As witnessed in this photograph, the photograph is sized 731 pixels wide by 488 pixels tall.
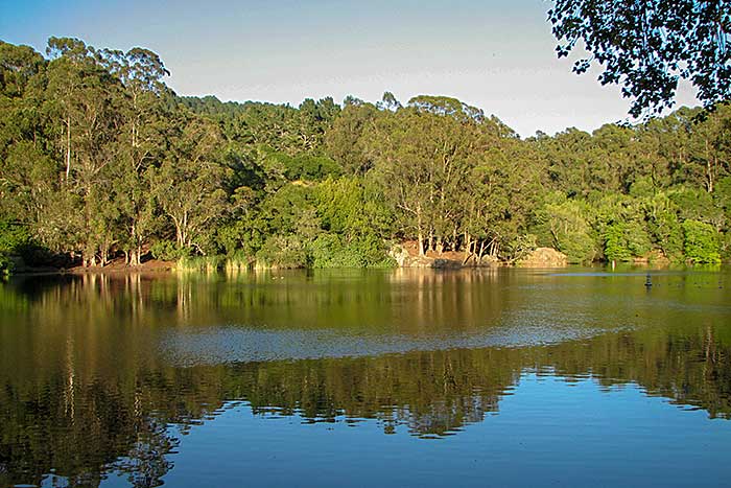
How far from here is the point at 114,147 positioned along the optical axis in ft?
187

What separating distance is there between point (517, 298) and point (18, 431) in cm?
2475

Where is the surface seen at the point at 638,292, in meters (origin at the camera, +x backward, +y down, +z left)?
(-35.50, 2.39, -13.61)

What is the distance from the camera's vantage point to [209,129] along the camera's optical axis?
5906 cm

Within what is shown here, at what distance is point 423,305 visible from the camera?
29.6 m

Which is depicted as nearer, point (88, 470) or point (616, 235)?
point (88, 470)

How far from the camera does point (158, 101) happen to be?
6044 centimetres

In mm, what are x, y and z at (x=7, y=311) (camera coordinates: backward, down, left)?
(-26531, 2528, 13319)

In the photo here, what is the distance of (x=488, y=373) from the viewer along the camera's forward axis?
51.2 feet

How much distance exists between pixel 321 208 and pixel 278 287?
25627 millimetres

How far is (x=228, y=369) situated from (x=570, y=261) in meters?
60.8

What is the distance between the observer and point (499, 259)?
68.8 meters

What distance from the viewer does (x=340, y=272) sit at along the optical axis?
54.8m

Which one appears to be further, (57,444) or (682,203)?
(682,203)

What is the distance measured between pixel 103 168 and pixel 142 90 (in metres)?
9.23

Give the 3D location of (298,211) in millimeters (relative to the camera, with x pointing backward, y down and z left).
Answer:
(-61312, -2786, 5797)

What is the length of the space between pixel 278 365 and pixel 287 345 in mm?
2690

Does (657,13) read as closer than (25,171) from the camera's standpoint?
Yes

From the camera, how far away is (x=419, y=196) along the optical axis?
65375 mm

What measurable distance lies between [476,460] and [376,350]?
8.52m

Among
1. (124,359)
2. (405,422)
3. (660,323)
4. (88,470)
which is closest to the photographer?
(88,470)

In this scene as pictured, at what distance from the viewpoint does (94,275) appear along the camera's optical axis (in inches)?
1994

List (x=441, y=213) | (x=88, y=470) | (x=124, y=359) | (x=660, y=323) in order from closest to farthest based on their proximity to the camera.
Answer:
1. (x=88, y=470)
2. (x=124, y=359)
3. (x=660, y=323)
4. (x=441, y=213)
